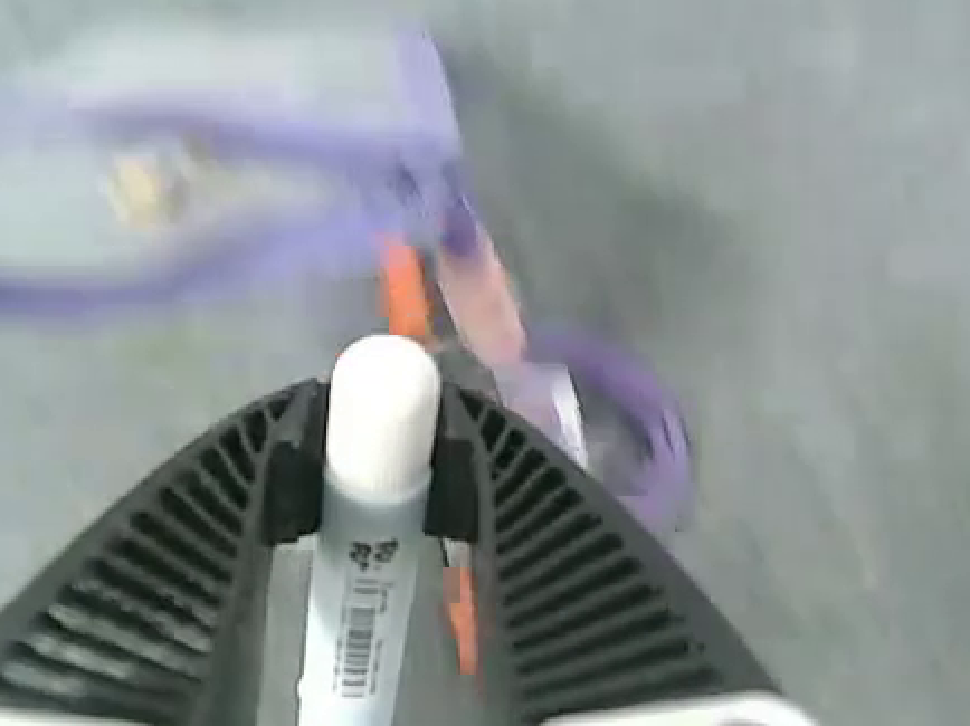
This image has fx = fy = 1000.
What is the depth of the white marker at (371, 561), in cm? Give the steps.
Actual size ≈ 1.3 cm
Endpoints: (314, 555), (416, 566)
Size in the image = √((416 − 314)² + (566 − 555)²) = 103 px
Depth = focal length × actual size / size in the image = 1000 × 1.3 / 103 = 12.6 cm
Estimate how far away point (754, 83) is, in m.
0.354
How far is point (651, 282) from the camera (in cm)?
33.0
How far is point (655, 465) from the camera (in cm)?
30.2
